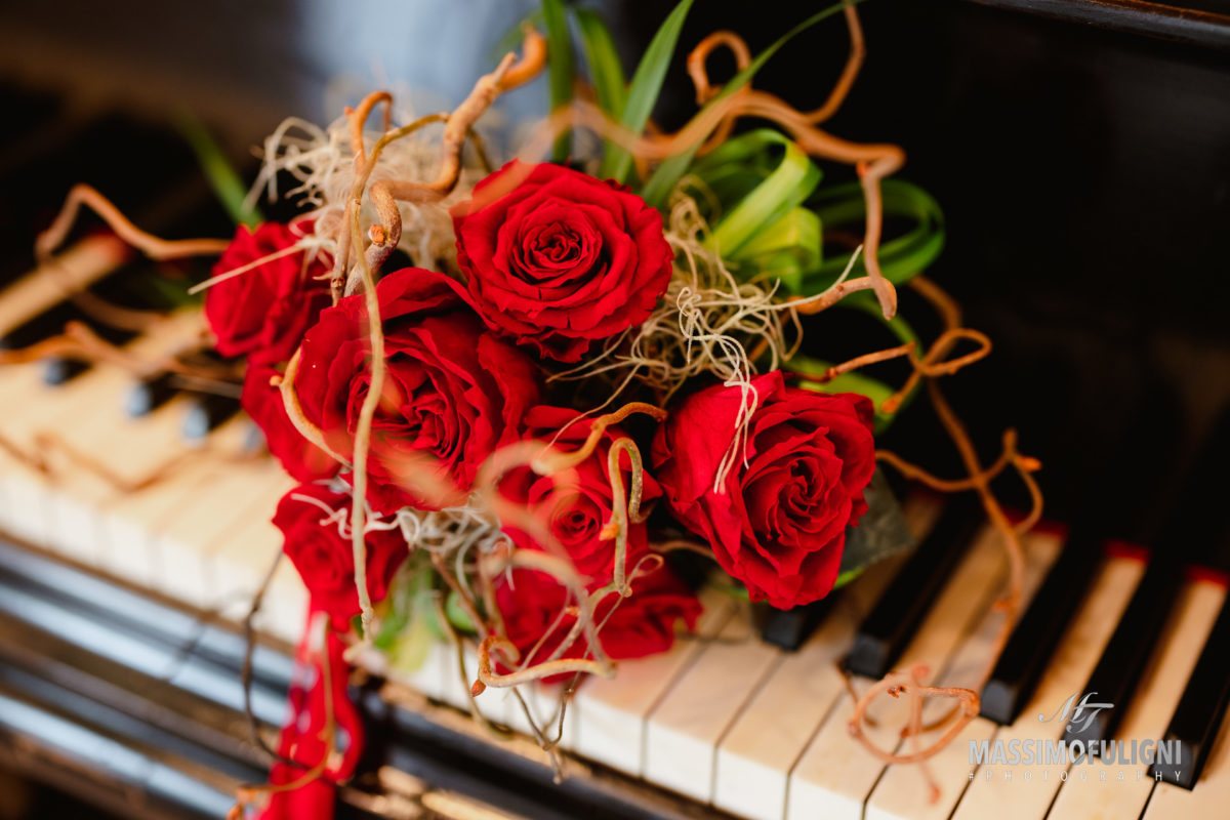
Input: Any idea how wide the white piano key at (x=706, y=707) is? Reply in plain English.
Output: 2.2 centimetres, roughly.
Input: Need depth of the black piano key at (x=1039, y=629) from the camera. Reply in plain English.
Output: Close to 51.1 centimetres.
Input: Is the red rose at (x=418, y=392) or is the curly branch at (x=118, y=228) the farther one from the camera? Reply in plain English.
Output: The curly branch.
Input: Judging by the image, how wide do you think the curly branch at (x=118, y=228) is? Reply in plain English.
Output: Best guess: 0.7 centimetres.
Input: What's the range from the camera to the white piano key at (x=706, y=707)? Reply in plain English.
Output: 50.1 centimetres from the camera.
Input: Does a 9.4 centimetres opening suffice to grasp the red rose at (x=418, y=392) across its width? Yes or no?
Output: yes
